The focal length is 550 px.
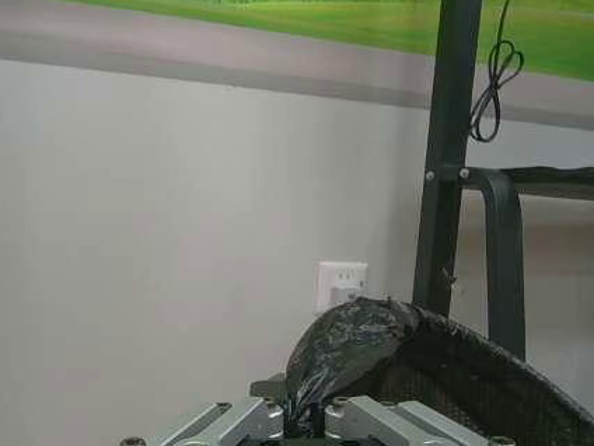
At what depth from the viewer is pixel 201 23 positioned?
0.81 meters

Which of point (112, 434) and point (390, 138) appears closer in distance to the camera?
point (112, 434)

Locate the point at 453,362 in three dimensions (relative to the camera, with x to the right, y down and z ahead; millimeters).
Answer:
(83, 75, 293)

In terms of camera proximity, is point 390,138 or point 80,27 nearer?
point 80,27

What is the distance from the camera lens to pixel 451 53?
78.9 centimetres

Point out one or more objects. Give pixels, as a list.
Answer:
- black bag liner (350, 338)

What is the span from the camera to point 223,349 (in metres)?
0.85

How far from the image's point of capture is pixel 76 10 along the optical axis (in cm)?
75.5

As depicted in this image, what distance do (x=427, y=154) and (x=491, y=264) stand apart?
0.678 ft

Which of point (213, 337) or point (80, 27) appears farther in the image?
point (213, 337)

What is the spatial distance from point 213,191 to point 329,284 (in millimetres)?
237

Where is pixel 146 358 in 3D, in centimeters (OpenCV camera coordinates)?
(-22.8, 20.5, 81.1)

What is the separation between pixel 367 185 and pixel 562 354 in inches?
20.65

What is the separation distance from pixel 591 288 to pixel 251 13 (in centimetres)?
80.4

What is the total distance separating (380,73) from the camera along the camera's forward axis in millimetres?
906

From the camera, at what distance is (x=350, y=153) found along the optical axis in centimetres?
89.8

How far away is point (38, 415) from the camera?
2.510 feet

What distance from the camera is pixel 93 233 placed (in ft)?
2.55
